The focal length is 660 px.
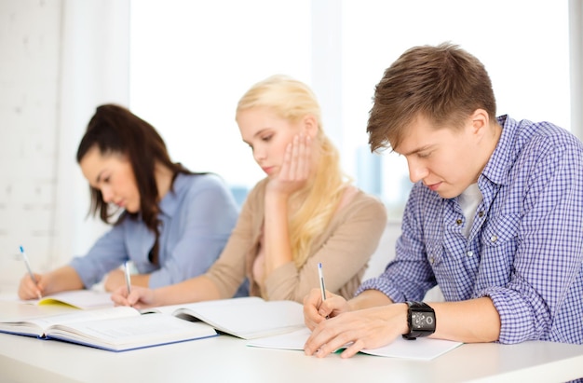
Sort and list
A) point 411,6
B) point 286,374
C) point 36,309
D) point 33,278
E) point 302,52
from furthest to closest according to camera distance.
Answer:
point 302,52 → point 411,6 → point 33,278 → point 36,309 → point 286,374

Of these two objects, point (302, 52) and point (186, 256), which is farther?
point (302, 52)

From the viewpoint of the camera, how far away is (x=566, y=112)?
6.40 ft

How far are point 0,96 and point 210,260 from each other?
155cm

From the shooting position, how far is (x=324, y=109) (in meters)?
2.92

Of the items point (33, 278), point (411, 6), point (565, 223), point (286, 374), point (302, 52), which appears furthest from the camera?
point (302, 52)

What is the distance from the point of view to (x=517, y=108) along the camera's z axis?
2070 millimetres

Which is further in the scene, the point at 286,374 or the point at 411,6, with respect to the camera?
the point at 411,6

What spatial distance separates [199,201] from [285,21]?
126 cm

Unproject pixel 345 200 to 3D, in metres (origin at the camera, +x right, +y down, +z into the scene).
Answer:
(0.15, 0.03, 1.90)

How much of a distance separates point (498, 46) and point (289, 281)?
1.04 m

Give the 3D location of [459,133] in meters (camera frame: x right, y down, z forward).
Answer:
(0.33, -0.11, 1.28)

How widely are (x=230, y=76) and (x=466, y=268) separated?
7.11 ft

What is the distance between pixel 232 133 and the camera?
3.29 m

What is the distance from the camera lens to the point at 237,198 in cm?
332

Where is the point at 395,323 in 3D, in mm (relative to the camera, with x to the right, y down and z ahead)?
(171, 218, 1091)

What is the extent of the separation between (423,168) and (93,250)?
1547 mm

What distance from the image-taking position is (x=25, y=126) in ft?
10.4

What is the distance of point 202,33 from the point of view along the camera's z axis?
3.39 m

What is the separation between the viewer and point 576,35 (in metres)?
1.93

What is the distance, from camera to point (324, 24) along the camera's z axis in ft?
9.73

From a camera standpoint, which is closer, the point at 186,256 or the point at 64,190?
the point at 186,256

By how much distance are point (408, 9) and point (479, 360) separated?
1.83 meters
